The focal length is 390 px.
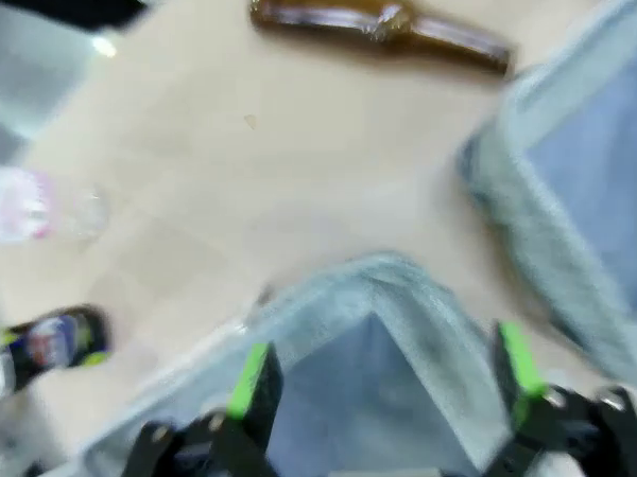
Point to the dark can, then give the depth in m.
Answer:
[57,338], 0.254 m

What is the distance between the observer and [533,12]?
25.3 centimetres

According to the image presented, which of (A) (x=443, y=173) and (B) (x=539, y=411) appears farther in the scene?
(A) (x=443, y=173)

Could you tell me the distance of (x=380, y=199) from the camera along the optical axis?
10.77 inches

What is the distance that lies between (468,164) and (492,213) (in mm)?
36

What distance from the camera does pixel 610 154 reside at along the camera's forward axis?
0.231 metres

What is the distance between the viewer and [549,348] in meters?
0.243

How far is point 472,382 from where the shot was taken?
24.0cm

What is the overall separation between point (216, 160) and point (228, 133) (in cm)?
2.5

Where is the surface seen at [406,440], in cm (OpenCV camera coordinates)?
(6.6, 15.1, 25.6)

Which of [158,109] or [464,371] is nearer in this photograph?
[464,371]

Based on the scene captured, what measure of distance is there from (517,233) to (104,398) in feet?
1.227

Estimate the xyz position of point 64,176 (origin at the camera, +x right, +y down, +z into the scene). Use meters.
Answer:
(-0.265, -0.065, 0.337)

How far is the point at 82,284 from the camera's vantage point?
32.4cm

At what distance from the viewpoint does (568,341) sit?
23.9 cm

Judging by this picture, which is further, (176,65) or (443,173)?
(176,65)

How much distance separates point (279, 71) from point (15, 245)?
1.169ft

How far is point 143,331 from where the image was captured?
30.6cm
